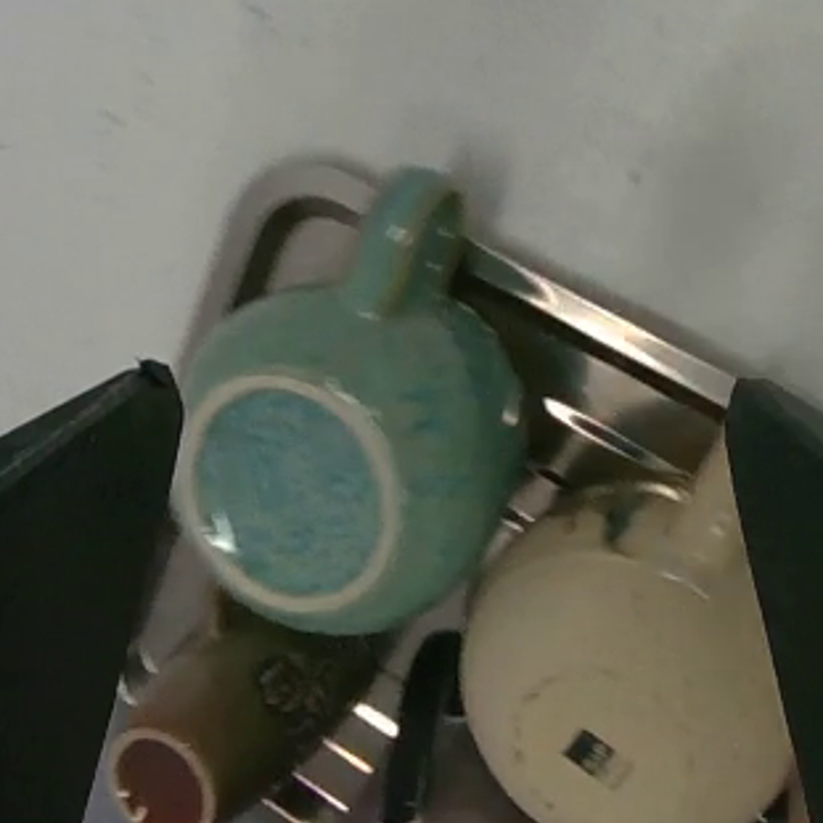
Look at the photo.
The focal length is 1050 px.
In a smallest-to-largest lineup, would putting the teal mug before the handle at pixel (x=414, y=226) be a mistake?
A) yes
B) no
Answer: A
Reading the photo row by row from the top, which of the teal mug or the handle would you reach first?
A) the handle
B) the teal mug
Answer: A
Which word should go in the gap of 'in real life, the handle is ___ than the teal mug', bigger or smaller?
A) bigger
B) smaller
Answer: B
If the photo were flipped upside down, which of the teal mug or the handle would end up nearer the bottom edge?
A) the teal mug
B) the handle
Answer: B
